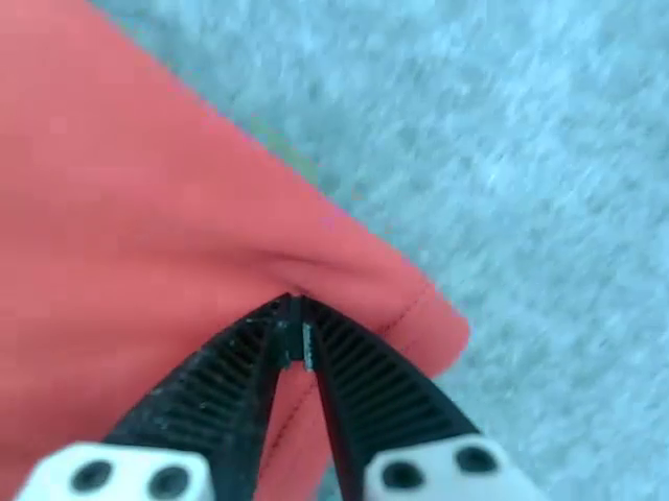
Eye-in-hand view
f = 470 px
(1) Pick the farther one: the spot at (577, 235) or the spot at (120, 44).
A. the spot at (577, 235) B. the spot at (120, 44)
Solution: A
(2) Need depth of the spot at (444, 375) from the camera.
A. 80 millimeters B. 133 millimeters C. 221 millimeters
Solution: B
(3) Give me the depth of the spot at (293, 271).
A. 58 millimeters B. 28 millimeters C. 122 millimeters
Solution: C
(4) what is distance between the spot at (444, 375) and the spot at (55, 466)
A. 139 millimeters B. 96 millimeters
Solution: B
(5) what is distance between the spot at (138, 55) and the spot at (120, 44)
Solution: 4 millimeters
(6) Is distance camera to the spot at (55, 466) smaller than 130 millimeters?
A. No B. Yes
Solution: B
